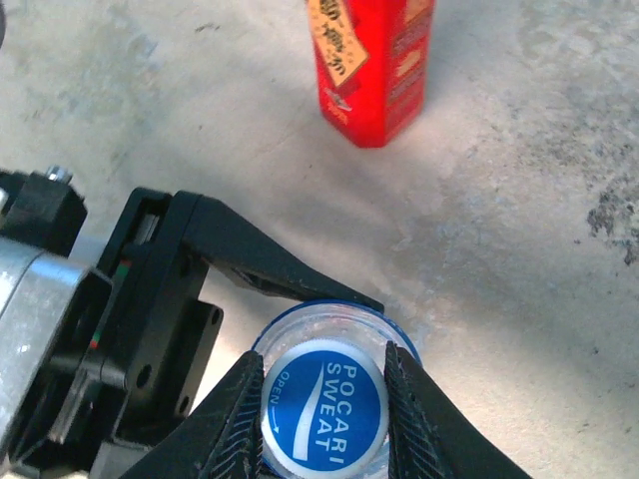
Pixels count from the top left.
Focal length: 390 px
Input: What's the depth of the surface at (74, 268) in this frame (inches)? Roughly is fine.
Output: 3in
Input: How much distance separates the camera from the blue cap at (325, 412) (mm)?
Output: 88mm
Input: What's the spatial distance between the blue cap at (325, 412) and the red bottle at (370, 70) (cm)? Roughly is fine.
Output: 17cm
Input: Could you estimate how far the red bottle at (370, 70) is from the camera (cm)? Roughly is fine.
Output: 20cm
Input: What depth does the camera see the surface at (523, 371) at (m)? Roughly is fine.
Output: 0.23m
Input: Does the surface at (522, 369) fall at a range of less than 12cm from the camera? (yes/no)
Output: No
